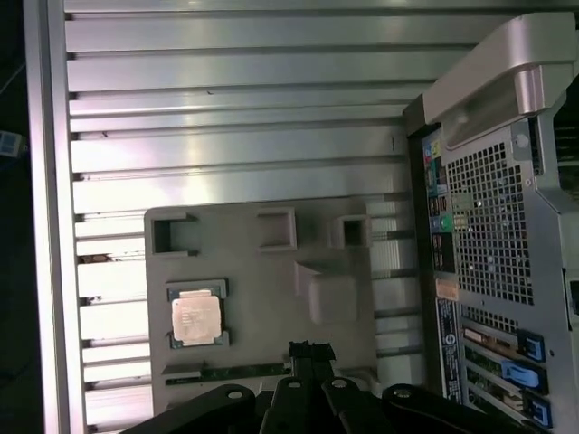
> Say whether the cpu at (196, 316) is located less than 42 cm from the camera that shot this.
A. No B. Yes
B
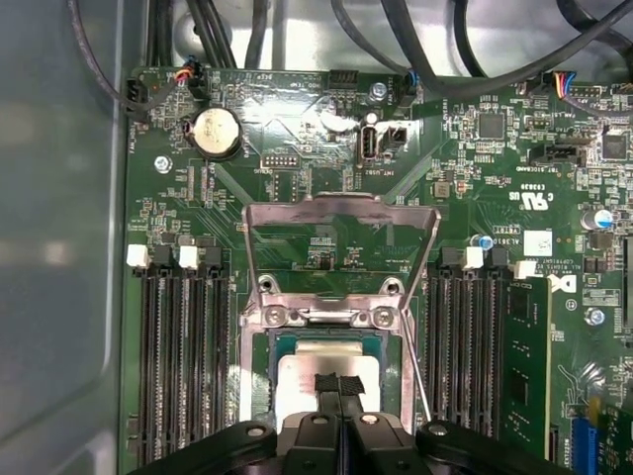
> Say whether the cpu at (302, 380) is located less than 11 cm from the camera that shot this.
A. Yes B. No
B
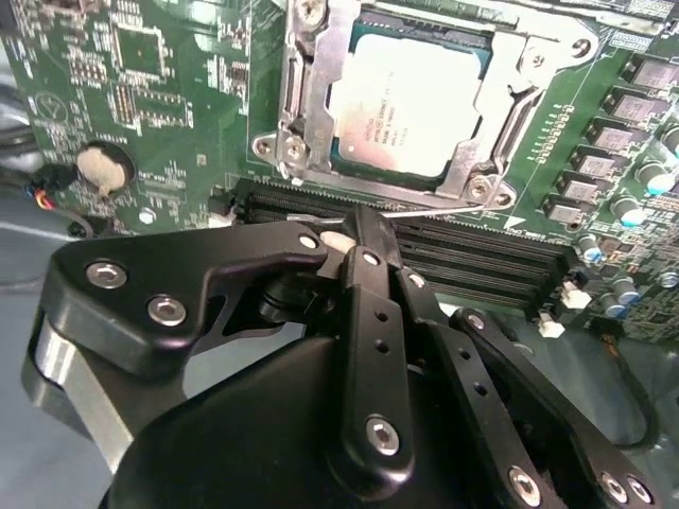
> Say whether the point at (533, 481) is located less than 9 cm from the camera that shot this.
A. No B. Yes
B
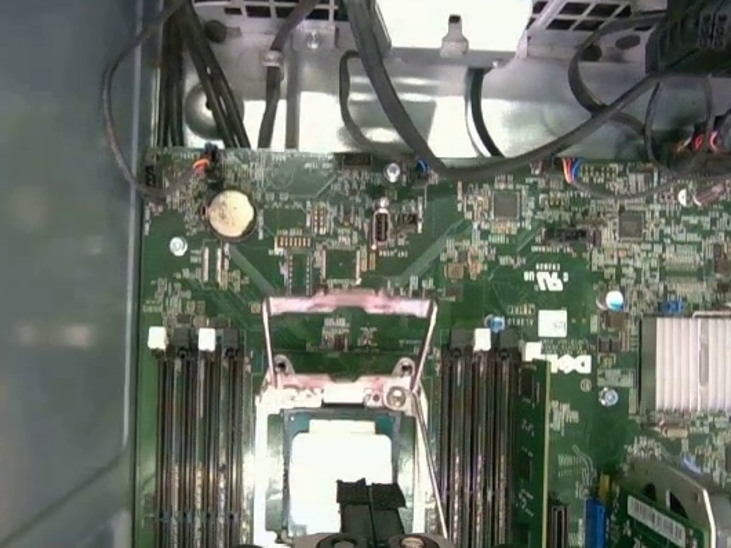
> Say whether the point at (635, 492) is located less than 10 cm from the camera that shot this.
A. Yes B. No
B
